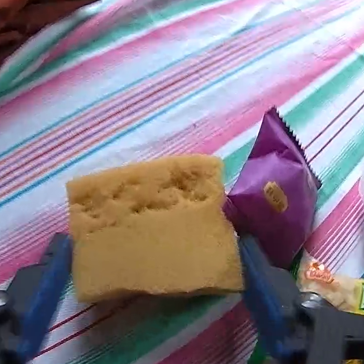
Operator: In the real world, how wide is the yellow sponge at x=153, y=223? [centimeters]
Robot: 6.3
Operator: Compute the norm of the vector from the purple snack packet at x=274, y=202 to the yellow sponge at x=153, y=223. [centimeters]
Robot: 4.9
Operator: Checking: how far is the yellow sponge at x=153, y=223 from my camera right now? [centimeters]
Robot: 11.7
